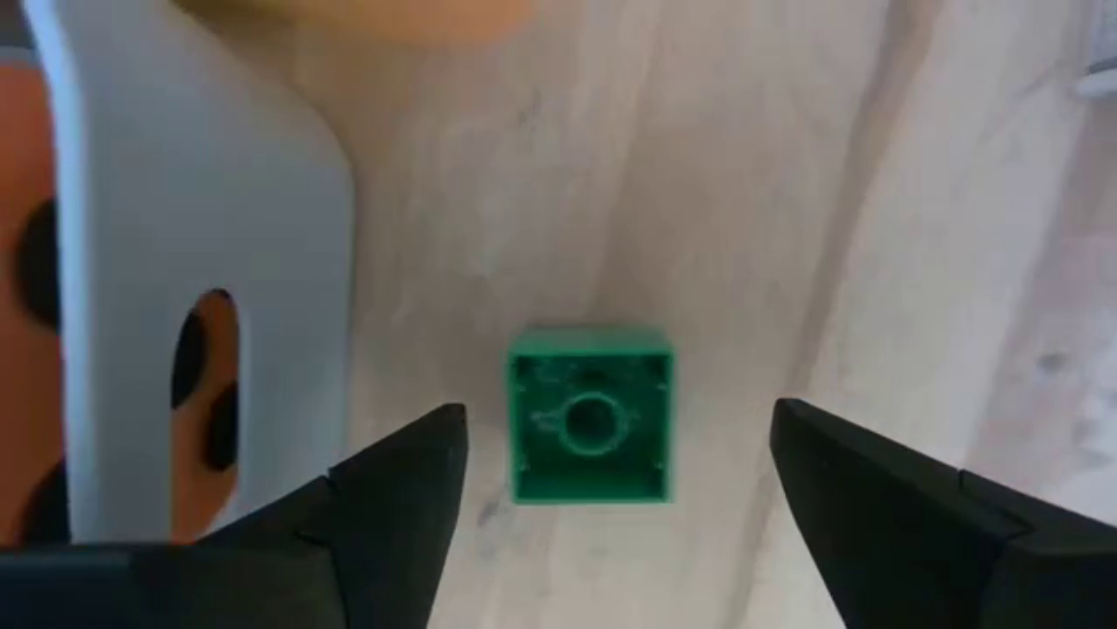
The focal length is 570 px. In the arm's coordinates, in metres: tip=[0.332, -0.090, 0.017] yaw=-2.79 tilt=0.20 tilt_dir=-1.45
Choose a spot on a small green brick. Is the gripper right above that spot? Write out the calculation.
Small green brick: at (590, 420)
Going straight down, the gripper lands at: (614, 416)
Gap right in the image ≈ -0.004 m
Gap up in the image ≈ -0.001 m
Image right, in the arm's axes = (cos(yaw), sin(yaw)) = (cos(-2.79), sin(-2.79)) = (-0.939, -0.344)
Image up, in the arm's axes = (-sin(yaw), cos(yaw)) = (0.344, -0.939)
Move = gap right × image right + gap up × image up = -0.004 × (-0.939, -0.344) + (-0.001) × (0.344, -0.939) = (0.003, 0.002) m
Goal = tip + move = (0.332, -0.090) + (0.003, 0.002) = (0.335, -0.088) m
Distance to move = √(0.003² + 0.002²) = 0.004 m
Lined up (within 0.02 m)? 0.004 < 0.02, so yes
